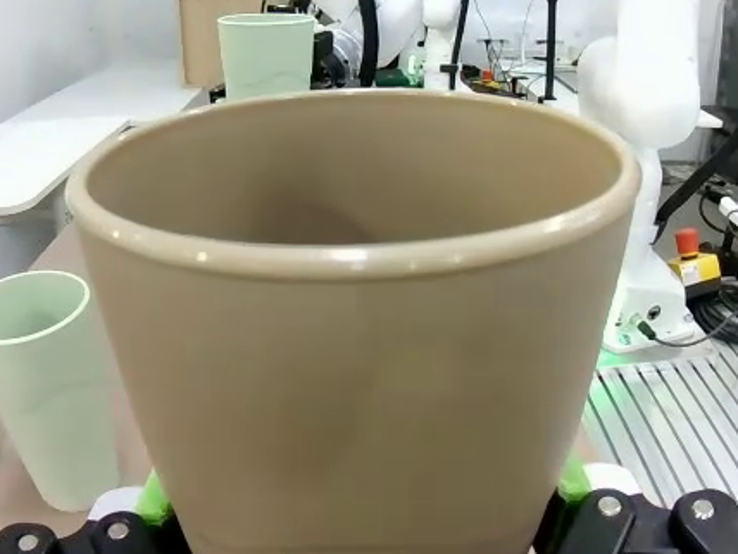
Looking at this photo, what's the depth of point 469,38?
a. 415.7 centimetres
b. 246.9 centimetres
b. 246.9 centimetres
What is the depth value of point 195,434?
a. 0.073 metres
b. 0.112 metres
a. 0.073 metres
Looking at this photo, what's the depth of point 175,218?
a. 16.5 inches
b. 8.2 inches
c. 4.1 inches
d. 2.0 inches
c. 4.1 inches
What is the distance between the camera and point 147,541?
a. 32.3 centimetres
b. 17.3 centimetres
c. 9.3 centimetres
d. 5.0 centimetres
c. 9.3 centimetres
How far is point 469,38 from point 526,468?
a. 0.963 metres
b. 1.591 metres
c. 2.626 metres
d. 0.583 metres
c. 2.626 metres
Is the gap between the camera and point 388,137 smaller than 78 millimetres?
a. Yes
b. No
b. No
